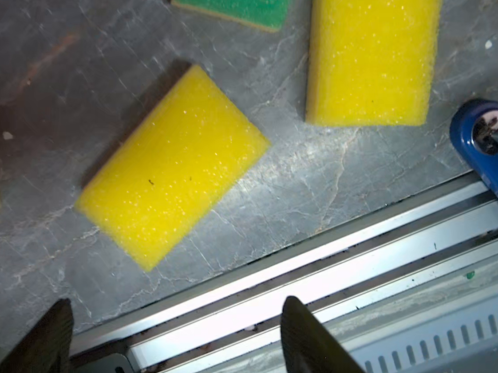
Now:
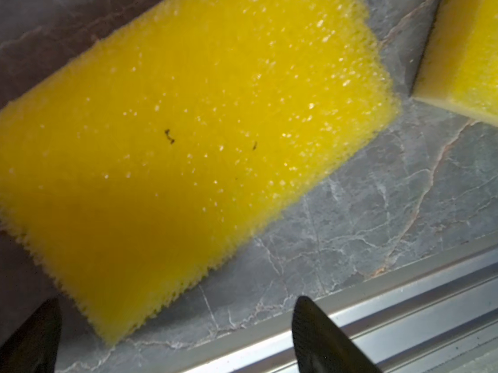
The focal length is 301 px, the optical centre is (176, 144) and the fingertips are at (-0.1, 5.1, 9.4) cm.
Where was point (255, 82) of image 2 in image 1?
[185, 150]
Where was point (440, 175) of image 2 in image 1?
[348, 162]
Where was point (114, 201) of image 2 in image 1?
[135, 213]
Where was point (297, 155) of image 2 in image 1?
[215, 177]
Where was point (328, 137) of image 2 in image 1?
[229, 166]
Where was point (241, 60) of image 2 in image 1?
[176, 142]
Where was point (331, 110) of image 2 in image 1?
[227, 153]
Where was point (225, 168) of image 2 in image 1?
[180, 190]
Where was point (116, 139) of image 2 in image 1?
[131, 187]
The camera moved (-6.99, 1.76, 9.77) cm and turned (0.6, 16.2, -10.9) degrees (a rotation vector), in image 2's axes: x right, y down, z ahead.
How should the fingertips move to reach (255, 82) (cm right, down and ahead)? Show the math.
Match in image 1: (185, 150)
Lens distortion: small
With the camera's turn undone = (185, 150) rotated by (-0.6, -16.2, 10.9) degrees = (97, 147)
Shift in x = 97 − 255 = -158 px
Pixels from centre = 97 − 176 = -79 px
Depth = (focal length × move right − pixels from centre × move ahead) / shift = (301 × (-6.99) − (-79) × 9.77) / (-158) = (-2103.99 − (-771.83)) / (-158) = -1332.16 / (-158) = 8.4 cm
Right of the camera = (x − centre x) × depth / focal length = (255 − 176) × 8.4 / 301 = 2.2 cm
Down from the camera = (y − centre y) × depth / focal length = (82 − 144) × 8.4 / 301 = -1.7 cm
Offset = (right, down, depth) − fingertips = (2.2, -1.7, 8.4) − (-0.1, 5.1, 9.4) = (2.3, -6.8, -1.0) cm
Between the fingers? no
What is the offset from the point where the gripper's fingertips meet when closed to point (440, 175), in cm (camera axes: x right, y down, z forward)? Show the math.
Match in image 1: (348, 162)
Lens distortion: small
With the camera's turn undone = (348, 162) rotated by (-0.6, -16.2, 10.9) degrees = (243, 184)
Shift in x = 243 − 440 = -197 px
Pixels from centre = 243 − 176 = 67 px
Depth = (focal length × move right − pixels from centre × move ahead) / shift = (301 × (-6.99) − 67 × 9.77) / (-197) = (-2103.99 − 654.59) / (-197) = -2758.58 / (-197) = 14.0 cm
Right of the camera ≈ 12.4 cm
Down from the camera ≈ 1.3 cm
Offset = (right, down, depth) − fingertips = (12.4, 1.3, 14.0) − (-0.1, 5.1, 9.4) = (12.5, -3.8, 4.6) cm
Between the fingers? no
